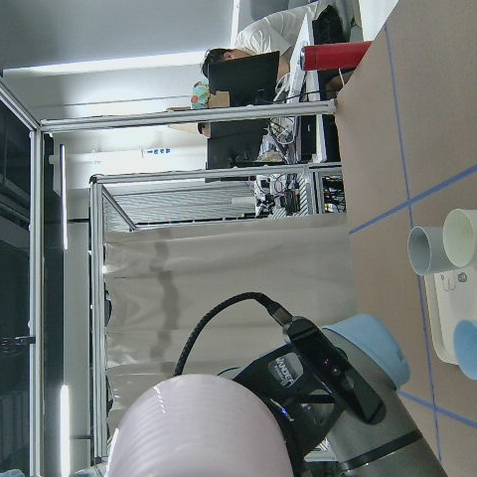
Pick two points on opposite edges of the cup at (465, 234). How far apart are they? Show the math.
True size: about 7.3 cm
Edge pixels: (465, 210), (465, 265)
Size in the image = 265 - 210 = 55 px
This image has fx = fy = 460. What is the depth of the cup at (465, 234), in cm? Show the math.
Depth = focal length * true size / size in the image = 460 * 7.3 / 55 = 61.1 cm
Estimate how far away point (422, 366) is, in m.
0.910
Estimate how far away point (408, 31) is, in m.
0.889
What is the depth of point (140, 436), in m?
0.237
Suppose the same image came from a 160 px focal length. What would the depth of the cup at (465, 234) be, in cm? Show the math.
Depth = focal length * true size / size in the image = 160 * 7.3 / 55 = 21.2 cm
